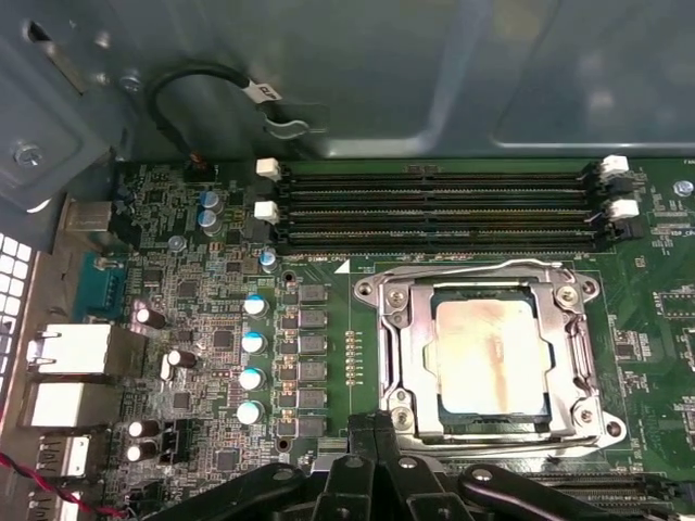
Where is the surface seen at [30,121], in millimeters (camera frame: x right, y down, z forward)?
(-88, -41, 120)

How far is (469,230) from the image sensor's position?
18.8cm

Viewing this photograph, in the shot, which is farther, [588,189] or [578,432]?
[588,189]

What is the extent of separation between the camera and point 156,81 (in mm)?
145

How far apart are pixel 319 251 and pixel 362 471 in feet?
0.324

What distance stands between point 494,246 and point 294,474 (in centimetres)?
12.7

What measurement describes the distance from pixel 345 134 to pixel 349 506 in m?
0.149

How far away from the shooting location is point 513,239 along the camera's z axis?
185 millimetres

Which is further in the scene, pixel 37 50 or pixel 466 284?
pixel 466 284

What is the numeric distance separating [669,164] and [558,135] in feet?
0.197

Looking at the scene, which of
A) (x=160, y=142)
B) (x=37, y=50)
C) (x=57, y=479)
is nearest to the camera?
(x=37, y=50)

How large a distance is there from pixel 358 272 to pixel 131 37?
0.379ft

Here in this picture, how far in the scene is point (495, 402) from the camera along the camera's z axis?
15.9 cm

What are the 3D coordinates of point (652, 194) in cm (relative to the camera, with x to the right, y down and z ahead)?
(14.0, -3.2, 19.4)

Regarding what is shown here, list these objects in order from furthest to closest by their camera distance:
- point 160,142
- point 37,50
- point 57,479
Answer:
point 160,142
point 57,479
point 37,50

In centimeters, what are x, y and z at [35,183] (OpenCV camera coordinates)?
(-9.7, -2.6, 13.4)

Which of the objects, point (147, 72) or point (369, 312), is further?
point (369, 312)

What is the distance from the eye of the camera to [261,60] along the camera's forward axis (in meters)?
0.147

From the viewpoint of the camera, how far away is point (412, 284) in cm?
17.8

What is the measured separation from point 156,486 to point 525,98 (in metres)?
0.200

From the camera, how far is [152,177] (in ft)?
0.650

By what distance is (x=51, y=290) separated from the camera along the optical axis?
0.510 feet

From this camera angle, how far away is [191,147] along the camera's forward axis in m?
0.190
